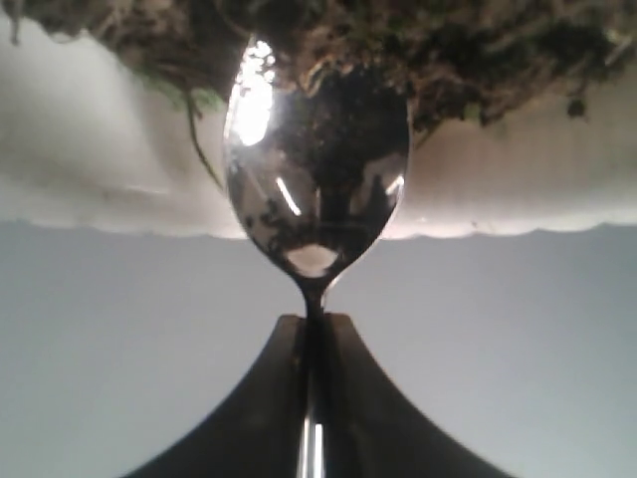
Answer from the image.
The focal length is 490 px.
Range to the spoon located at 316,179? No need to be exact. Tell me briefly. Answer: About 11 cm.
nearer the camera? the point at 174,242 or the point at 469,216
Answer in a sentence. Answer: The point at 469,216 is in front.
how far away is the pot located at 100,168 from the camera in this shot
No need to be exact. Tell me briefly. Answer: About 10 cm from the camera.
